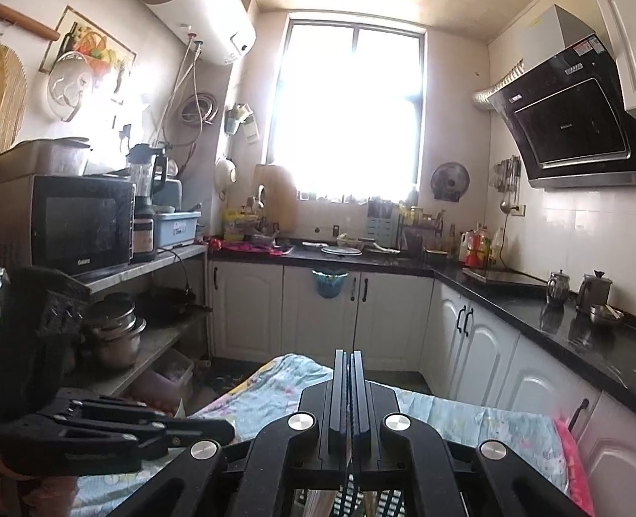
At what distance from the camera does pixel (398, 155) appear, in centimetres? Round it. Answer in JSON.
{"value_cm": 212}

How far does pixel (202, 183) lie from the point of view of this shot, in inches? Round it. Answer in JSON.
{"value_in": 72}

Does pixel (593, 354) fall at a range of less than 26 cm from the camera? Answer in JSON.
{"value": false}

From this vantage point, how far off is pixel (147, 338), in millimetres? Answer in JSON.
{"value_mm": 1161}

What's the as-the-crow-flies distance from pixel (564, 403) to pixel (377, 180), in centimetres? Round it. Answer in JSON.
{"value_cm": 187}

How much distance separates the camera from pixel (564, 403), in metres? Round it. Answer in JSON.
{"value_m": 0.52}

